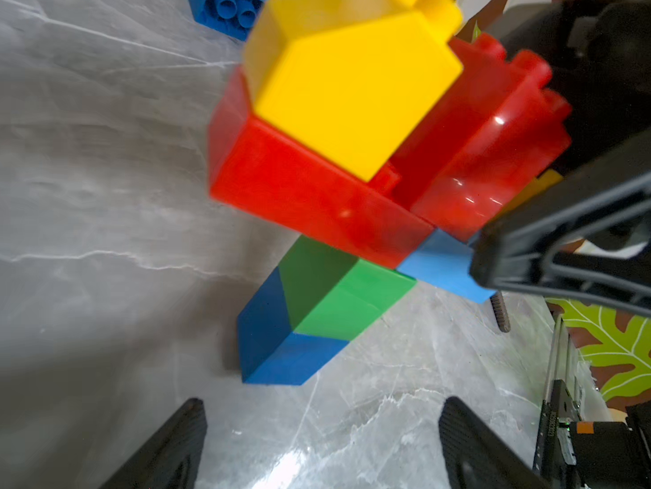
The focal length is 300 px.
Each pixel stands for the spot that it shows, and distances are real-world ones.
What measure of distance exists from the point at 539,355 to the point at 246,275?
466 mm

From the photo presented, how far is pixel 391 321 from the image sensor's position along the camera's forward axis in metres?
0.229

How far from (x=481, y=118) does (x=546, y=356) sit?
1.705 ft

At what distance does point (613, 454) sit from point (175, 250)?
456 mm

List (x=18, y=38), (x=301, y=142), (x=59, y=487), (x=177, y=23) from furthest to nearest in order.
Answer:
(x=177, y=23) > (x=18, y=38) > (x=59, y=487) > (x=301, y=142)

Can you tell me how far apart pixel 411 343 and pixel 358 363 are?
67 mm

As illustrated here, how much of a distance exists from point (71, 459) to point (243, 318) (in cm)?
7.0

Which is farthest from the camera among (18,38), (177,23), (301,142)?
(177,23)

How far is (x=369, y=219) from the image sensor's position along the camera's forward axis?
0.074 meters

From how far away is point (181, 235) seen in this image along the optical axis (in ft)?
0.467

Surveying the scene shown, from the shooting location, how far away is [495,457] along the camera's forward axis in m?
0.070

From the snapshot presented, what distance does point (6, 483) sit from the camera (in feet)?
0.274

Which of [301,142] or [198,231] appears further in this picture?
[198,231]

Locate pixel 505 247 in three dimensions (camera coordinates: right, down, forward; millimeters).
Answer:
(38, 1, 64)

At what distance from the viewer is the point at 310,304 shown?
0.328 ft

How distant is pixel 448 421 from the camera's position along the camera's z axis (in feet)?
0.296

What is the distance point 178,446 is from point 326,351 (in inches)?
2.32

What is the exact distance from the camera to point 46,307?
4.00 inches

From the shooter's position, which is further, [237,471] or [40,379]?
[237,471]

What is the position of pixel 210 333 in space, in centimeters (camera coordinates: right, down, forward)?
(-5.3, 3.8, 13.6)

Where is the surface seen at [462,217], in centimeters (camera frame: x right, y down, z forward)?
(3.6, -0.6, 7.9)

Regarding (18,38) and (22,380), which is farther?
(18,38)

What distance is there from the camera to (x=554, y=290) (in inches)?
2.91
